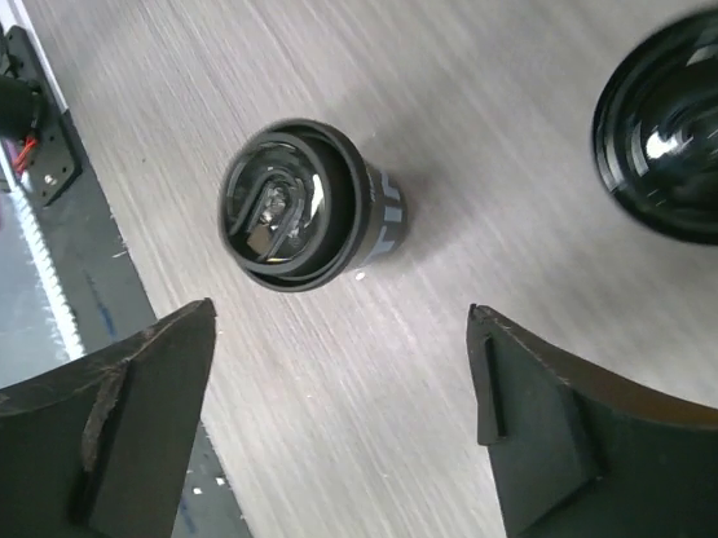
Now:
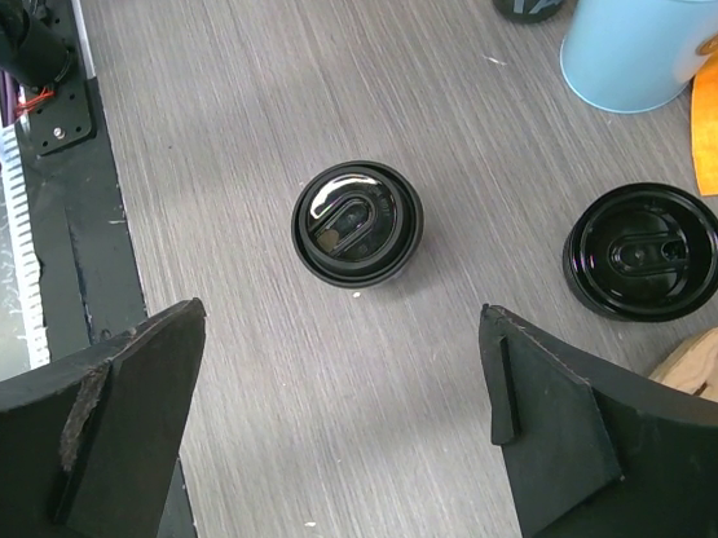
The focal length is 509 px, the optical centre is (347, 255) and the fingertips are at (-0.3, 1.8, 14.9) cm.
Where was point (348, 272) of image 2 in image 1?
[291, 273]
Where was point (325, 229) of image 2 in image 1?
[251, 227]
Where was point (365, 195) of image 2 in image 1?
[282, 170]
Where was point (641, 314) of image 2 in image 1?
out of view
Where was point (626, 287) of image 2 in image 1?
[703, 192]
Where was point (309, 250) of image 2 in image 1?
[241, 258]
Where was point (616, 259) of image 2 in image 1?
[678, 150]
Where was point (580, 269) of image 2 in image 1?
[617, 183]
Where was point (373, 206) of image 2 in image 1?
[293, 181]
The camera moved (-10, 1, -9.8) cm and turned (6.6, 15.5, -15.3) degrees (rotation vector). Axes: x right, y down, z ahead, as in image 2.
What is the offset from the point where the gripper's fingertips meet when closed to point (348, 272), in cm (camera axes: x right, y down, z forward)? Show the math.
In image 1: (291, 273)
Lens distortion: small
Corrected for the turn = (291, 273) rotated by (-6.6, -15.5, 15.3) degrees = (133, 299)
Parallax in x = 133 - 348 = -215 px
Pixels from centre = 133 - 347 = -214 px
Depth = (focal length · move right - pixels from centre · move ahead) / parallax = (509 · (-10) - (-214) · (-9.8)) / (-215) = (-5090 - 2097.2) / (-215) = -7187.2 / (-215) = 33.4 cm
Right of the camera = (x - centre x) · depth / focal length = (348 - 347) · 33.4 / 509 = 0.1 cm
Down from the camera = (y - centre y) · depth / focal length = (272 - 255) · 33.4 / 509 = 1.1 cm
From the fingertips = (right, down, depth) - fingertips = (0.1, 1.1, 33.4) - (-0.3, 1.8, 14.9) = (0.4, -0.7, 18.5) cm
Between the fingers? no
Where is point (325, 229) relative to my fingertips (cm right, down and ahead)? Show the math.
In image 1: (251, 227)
Lens distortion: small
Corrected for the turn = (251, 227) rotated by (-6.6, -15.5, 15.3) degrees = (103, 239)
Parallax in x = 103 - 325 = -222 px
Pixels from centre = 103 - 347 = -244 px
Depth = (focal length · move right - pixels from centre · move ahead) / parallax = (509 · (-10) - (-244) · (-9.8)) / (-222) = (-5090 - 2391.2) / (-222) = -7481.2 / (-222) = 33.7 cm
Right of the camera = (x - centre x) · depth / focal length = (325 - 347) · 33.7 / 509 = -1.5 cm
Down from the camera = (y - centre y) · depth / focal length = (229 - 255) · 33.7 / 509 = -1.7 cm
From the fingertips = (right, down, depth) - fingertips = (-1.5, -1.7, 33.7) - (-0.3, 1.8, 14.9) = (-1.2, -3.5, 18.8) cm
Between the fingers? no
